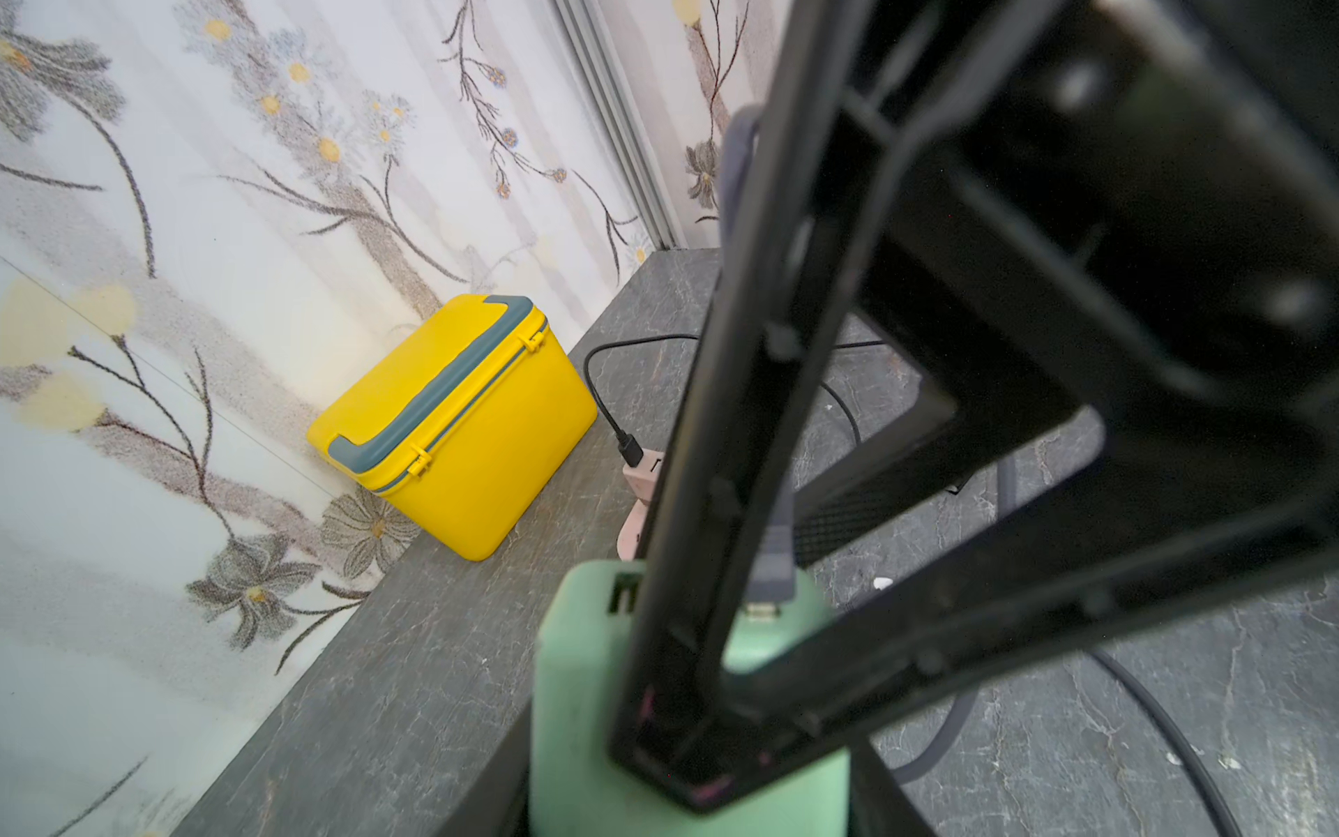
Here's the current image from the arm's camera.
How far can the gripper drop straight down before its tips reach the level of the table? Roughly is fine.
approximately 9 inches
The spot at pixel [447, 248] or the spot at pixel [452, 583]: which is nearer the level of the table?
the spot at pixel [452, 583]
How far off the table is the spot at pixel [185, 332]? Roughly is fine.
approximately 10 inches
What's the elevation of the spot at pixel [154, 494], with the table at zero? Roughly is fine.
approximately 7 inches
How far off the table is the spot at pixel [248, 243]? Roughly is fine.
approximately 11 inches
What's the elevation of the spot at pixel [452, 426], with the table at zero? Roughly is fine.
approximately 5 inches
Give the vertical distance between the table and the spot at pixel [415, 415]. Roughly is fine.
approximately 6 inches
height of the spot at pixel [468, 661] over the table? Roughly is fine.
approximately 0 inches
